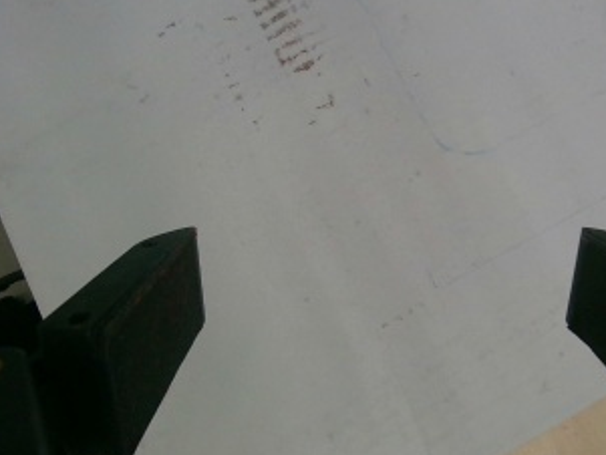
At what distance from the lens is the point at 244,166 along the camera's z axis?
32.3 cm

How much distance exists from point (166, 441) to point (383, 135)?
26.3 centimetres

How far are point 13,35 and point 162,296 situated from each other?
0.35 metres

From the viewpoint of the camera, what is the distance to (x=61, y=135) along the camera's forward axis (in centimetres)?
33.0

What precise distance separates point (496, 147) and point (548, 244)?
8.2 cm

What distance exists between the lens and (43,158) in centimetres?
32.8

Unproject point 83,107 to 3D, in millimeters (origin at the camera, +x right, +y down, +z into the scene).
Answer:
(-159, -87, 332)

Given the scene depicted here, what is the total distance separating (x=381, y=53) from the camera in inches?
13.01

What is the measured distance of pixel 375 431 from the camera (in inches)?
11.77

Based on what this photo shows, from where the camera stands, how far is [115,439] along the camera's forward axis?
68 mm

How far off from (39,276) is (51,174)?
7.3cm

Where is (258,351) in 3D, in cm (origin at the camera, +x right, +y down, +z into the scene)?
(-3.0, 8.6, 30.8)

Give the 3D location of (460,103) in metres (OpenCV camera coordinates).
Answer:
(0.121, -0.095, 0.324)

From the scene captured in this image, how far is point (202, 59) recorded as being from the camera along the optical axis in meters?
0.33

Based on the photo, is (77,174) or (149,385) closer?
(149,385)

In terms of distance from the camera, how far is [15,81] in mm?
335

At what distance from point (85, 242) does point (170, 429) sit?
142 millimetres

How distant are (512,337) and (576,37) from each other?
0.24 meters

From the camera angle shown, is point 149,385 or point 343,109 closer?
point 149,385

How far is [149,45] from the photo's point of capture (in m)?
0.34

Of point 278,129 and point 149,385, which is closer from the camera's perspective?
point 149,385
